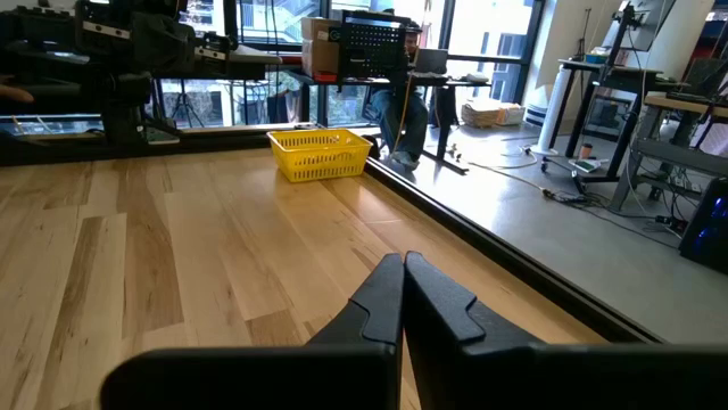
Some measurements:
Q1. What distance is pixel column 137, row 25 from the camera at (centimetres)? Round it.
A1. That's 45 cm.

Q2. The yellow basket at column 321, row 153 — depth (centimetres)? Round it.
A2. About 58 cm from the camera.

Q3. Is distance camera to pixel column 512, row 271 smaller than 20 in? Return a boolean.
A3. true

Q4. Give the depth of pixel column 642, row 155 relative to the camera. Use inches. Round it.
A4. It's about 105 in away.

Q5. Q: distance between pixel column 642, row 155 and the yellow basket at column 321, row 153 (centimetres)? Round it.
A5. Looks like 295 cm.

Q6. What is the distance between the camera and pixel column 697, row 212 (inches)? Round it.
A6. 86 in from the camera.

